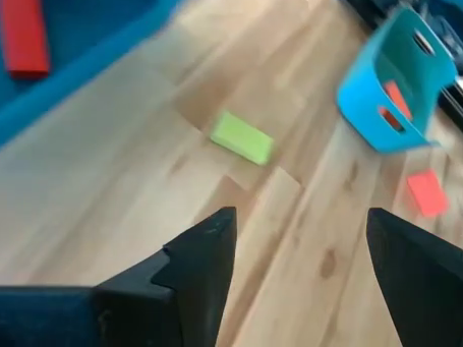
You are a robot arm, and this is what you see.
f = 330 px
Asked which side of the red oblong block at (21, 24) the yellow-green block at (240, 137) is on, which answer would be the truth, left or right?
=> Right
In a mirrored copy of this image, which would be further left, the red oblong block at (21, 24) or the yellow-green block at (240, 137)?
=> The yellow-green block
